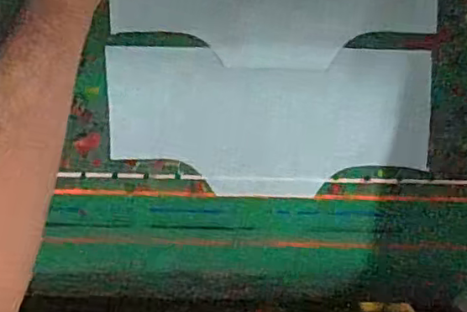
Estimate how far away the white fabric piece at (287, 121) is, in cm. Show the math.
Opposite edges: (110, 119), (430, 124)
Real size ≈ 29.7 cm
Apparent size = √((430 − 110)² + (124 − 119)²) = 320 px
Focal length ≈ 580 px
Depth = focal length × real size / apparent size = 580 × 29.7 / 320 = 53.8 cm
